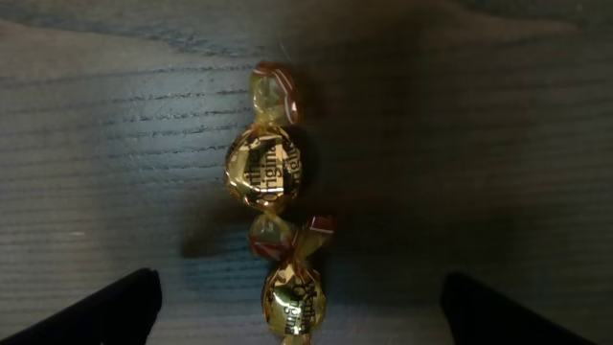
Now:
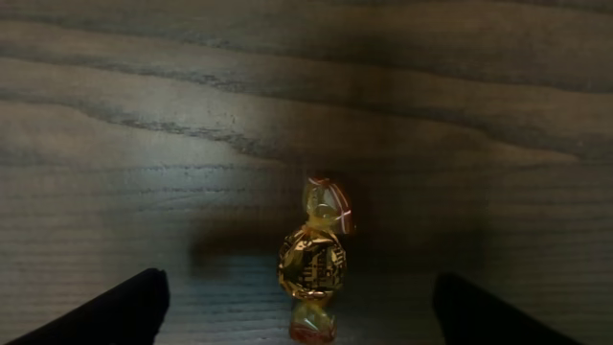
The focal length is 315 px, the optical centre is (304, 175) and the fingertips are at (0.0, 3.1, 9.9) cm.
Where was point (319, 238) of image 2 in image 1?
[267, 135]
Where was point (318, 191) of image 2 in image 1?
[263, 81]
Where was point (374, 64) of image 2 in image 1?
out of view
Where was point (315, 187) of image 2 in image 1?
[260, 77]
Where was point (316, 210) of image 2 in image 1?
[262, 104]
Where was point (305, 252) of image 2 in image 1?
[250, 150]
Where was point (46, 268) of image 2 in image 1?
out of view
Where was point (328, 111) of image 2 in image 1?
out of view
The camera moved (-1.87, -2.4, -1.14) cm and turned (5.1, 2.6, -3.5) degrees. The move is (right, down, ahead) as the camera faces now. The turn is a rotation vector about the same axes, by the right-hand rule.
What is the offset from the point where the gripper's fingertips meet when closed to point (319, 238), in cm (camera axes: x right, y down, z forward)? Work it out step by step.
Same point in image 1: (267, 135)
Lens distortion: small
Without the rotation = (267, 135) rotated by (-5.1, -2.6, 3.5) degrees = (254, 160)
Disparity in y = 160 - 238 = -78 px
Pixels from centre = 160 - 175 = -15 px
Depth = (focal length * move down - pixels from centre * move ahead) / disparity = (315 * (-2.4) - (-15) * (-1.14)) / (-78) = (-756 - 17.1) / (-78) = -773.1 / (-78) = 9.9 cm
Right of the camera = (x - centre x) * depth / focal length = (319 - 304) * 9.9 / 315 = 0.5 cm
Down from the camera = (y - centre y) * depth / focal length = (238 - 175) * 9.9 / 315 = 2.0 cm
Offset = (right, down, depth) - fingertips = (0.5, 2.0, 9.9) - (0.0, 3.1, 9.9) = (0.5, -1.1, 0.0) cm
Is that point where the fingertips would close? yes
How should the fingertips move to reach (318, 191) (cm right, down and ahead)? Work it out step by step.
Same point in image 1: (263, 81)
Lens distortion: small
Without the rotation = (263, 81) rotated by (-5.1, -2.6, 3.5) degrees = (254, 108)
Disparity in y = 108 - 191 = -83 px
Pixels from centre = 108 - 175 = -67 px
Depth = (focal length * move down - pixels from centre * move ahead) / disparity = (315 * (-2.4) - (-67) * (-1.14)) / (-83) = (-756 - 76.38) / (-83) = -832.38 / (-83) = 10.0 cm
Right of the camera = (x - centre x) * depth / focal length = (318 - 304) * 10.0 / 315 = 0.4 cm
Down from the camera = (y - centre y) * depth / focal length = (191 - 175) * 10.0 / 315 = 0.5 cm
Offset = (right, down, depth) - fingertips = (0.4, 0.5, 10.0) - (0.0, 3.1, 9.9) = (0.4, -2.6, 0.1) cm
Is that point where the fingertips would close? no
